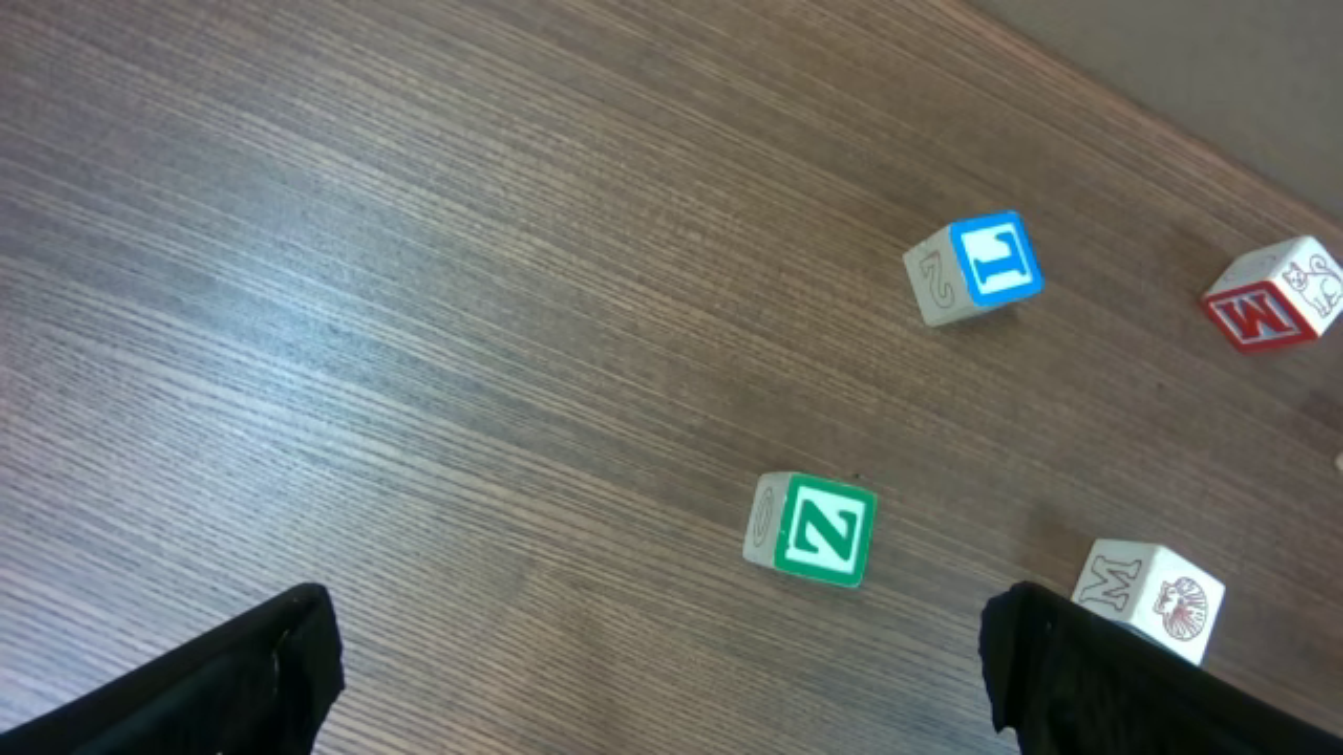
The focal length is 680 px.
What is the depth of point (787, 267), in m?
0.258
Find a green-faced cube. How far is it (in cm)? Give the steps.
Position in the image: (808, 531)
Endpoints: (753, 513), (867, 540)
Apparent size = sqrt((867 - 753)^2 + (540 - 513)^2) = 117 px
Real size: about 3.8 cm
Distance from the camera = focal length * real size / apparent size = 680 * 3.8 / 117 = 22.1 cm
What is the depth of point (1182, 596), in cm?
22.9
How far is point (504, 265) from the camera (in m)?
0.237
